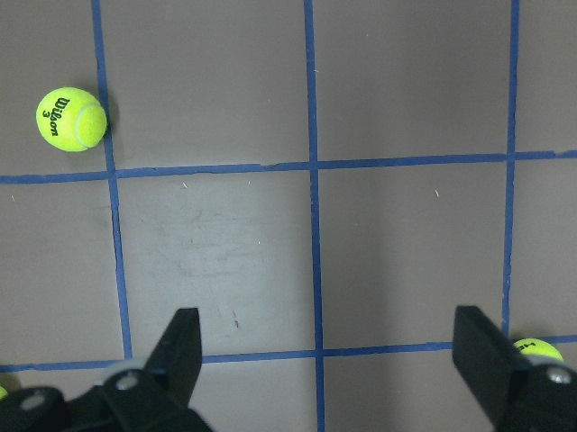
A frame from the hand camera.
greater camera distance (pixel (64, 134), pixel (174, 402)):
Pixel (64, 134).
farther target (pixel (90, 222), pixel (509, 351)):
Pixel (90, 222).
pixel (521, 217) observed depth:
51.7 cm.
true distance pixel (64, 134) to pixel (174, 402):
42.7 cm.
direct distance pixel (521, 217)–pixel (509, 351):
46.6 cm.
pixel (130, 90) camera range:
49.0 cm.
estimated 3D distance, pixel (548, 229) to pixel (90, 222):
56.3 cm.
